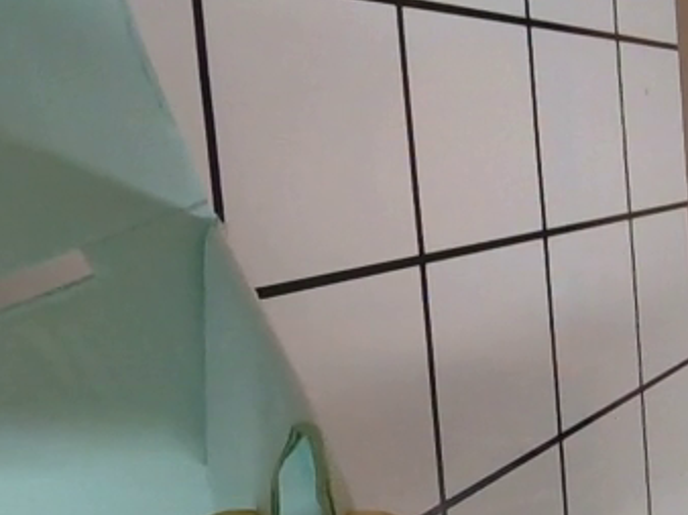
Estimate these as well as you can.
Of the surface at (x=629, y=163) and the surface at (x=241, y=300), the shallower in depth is the surface at (x=241, y=300).
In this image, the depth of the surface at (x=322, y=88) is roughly 27.7 cm.
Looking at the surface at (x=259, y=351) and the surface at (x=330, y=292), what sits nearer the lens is the surface at (x=259, y=351).
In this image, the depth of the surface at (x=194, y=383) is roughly 22.3 cm.
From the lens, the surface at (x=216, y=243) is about 23.3 cm away.
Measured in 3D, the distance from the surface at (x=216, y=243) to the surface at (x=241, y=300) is 1.8 cm.
